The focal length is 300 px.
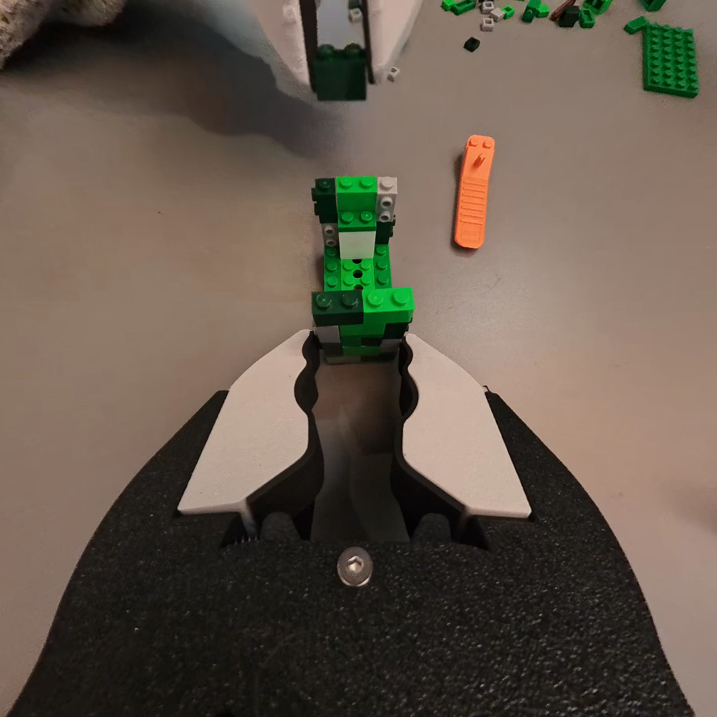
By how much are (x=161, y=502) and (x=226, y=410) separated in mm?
28

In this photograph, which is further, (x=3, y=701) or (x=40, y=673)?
(x=3, y=701)

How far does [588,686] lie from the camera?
0.038 m

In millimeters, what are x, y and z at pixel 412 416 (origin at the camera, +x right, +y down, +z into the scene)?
(15, 16, 84)

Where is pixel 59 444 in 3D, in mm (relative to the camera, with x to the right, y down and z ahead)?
(-135, 39, 136)

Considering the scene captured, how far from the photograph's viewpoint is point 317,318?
95 mm

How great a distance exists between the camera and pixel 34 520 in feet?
0.417

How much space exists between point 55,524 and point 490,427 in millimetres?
177

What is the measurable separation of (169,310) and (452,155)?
18.8cm

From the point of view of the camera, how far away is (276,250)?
0.547 ft

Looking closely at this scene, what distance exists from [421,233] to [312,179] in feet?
0.243

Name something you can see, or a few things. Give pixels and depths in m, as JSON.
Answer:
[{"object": "green baseplate", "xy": [669, 60], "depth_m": 0.207}, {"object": "orange brick separator", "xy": [474, 192], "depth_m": 0.172}]

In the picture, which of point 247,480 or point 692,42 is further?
point 692,42

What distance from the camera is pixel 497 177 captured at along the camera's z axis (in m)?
0.182

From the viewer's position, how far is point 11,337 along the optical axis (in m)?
0.150

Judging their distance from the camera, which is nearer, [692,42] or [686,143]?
[686,143]

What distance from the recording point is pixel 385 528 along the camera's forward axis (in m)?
0.128

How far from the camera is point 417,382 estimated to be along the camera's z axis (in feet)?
0.317
